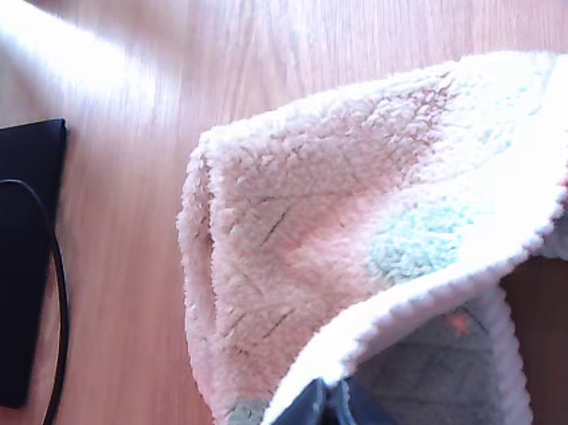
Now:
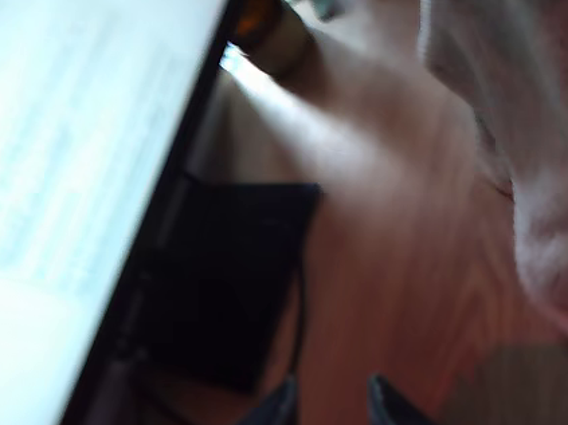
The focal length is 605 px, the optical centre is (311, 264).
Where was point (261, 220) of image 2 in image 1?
[4, 177]
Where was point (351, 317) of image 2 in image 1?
[118, 289]
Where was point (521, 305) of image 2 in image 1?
hidden
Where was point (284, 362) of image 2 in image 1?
[51, 359]
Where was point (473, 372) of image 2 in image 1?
hidden
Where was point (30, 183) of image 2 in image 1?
out of view
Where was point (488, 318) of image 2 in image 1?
hidden
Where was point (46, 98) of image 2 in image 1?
out of view
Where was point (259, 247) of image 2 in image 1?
[6, 213]
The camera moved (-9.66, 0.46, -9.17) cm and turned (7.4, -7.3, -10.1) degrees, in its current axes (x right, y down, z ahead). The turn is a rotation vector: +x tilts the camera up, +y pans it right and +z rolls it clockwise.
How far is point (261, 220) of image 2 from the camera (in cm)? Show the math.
Match in image 1: (4, 177)
Lens distortion: small
Corrected for the turn = (4, 177) rotated by (-7.4, 7.3, 10.1) degrees = (111, 216)
Parallax in x = 111 − 261 = -150 px
Pixels from centre = 111 − 311 = -200 px
Depth = (focal length × move right − pixels from centre × move ahead) / parallax = (605 × (-9.66) − (-200) × (-9.17)) / (-150) = (-5844.3 − 1834) / (-150) = -7678.3 / (-150) = 51.2 cm
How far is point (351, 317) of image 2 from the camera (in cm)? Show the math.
Match in image 1: (118, 289)
Lens distortion: small
Corrected for the turn = (118, 289) rotated by (-7.4, 7.3, 10.1) degrees = (190, 339)
Parallax in x = 190 − 351 = -161 px
Pixels from centre = 190 − 311 = -121 px
Depth = (focal length × move right − pixels from centre × move ahead) / parallax = (605 × (-9.66) − (-121) × (-9.17)) / (-161) = (-5844.3 − 1109.57) / (-161) = -6953.87 / (-161) = 43.2 cm
